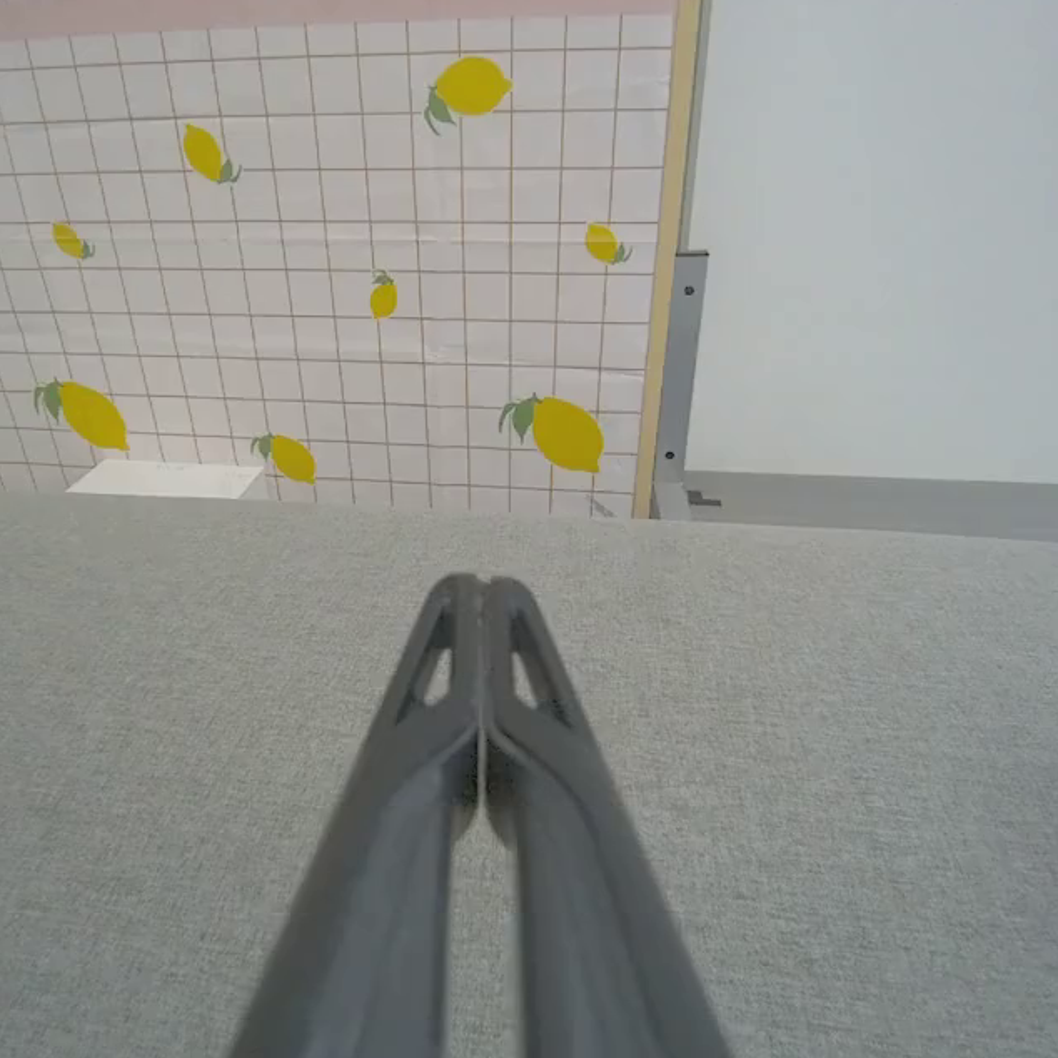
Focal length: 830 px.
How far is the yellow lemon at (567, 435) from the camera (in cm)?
96.8
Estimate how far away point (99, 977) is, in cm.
22.3
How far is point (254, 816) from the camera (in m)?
0.27
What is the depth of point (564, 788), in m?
0.07
